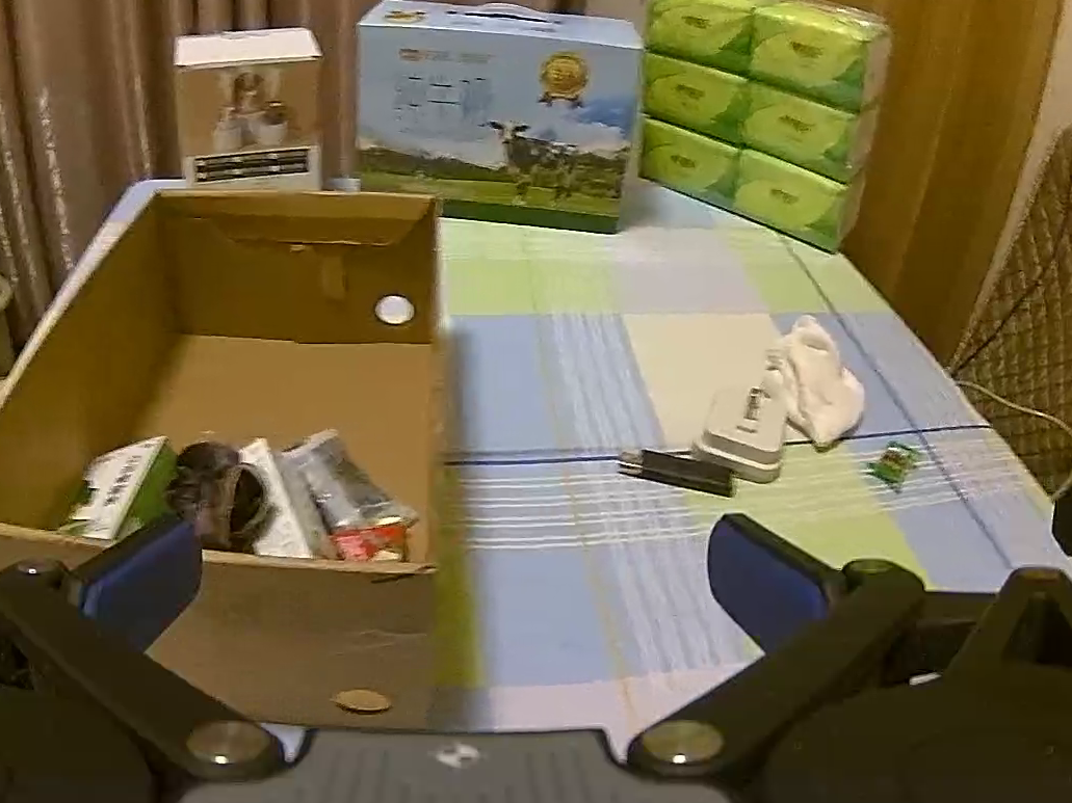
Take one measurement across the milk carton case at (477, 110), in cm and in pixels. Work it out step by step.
Real span ≈ 27.9 cm
Edges: (357, 100), (638, 125)
Apparent span = √((638 - 357)² + (125 - 100)²) = 282 px
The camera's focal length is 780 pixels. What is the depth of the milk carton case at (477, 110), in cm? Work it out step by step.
Distance from the camera = focal length × real span / apparent span = 780 × 27.9 / 282 = 77.2 cm
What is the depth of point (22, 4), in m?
1.37
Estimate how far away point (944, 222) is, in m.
1.00
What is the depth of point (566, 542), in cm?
45.5
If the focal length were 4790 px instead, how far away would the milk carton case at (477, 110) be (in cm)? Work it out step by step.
Distance from the camera = focal length × real span / apparent span = 4790 × 27.9 / 282 = 473.9 cm
